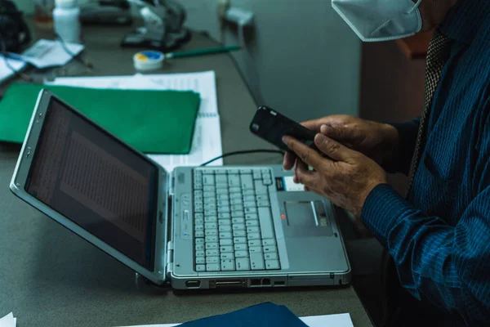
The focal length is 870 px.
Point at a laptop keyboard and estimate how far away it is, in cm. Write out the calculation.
Position in the image: (233, 221)
Edge pixels: (226, 168), (240, 270)
Size in the image = √((240 − 226)² + (270 − 168)²) = 103 px
Real size ≈ 14.6 cm
Distance = focal length × real size ÷ size in the image = 870 × 14.6 ÷ 103 = 123.3 cm
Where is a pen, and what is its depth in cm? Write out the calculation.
Position in the image: (202, 51)
Edge pixels: (165, 55), (240, 47)
Size in the image = √((240 − 165)² + (55 − 47)²) = 75 px
Real size ≈ 16.2 cm
Distance = focal length × real size ÷ size in the image = 870 × 16.2 ÷ 75 = 187.9 cm
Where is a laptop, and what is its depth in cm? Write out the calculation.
Position in the image: (176, 210)
Edge pixels: (20, 159), (348, 266)
Size in the image = √((348 − 20)² + (266 − 159)²) = 345 px
Real size ≈ 48.1 cm
Distance = focal length × real size ÷ size in the image = 870 × 48.1 ÷ 345 = 121.3 cm
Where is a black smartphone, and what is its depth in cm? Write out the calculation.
Position in the image: (279, 128)
Edge pixels: (251, 119), (314, 141)
Size in the image = √((314 − 251)² + (141 − 119)²) = 67 px
Real size ≈ 9.9 cm
Distance = focal length × real size ÷ size in the image = 870 × 9.9 ÷ 67 = 128.6 cm
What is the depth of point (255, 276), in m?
1.148
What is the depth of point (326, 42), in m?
2.315
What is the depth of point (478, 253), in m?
1.056
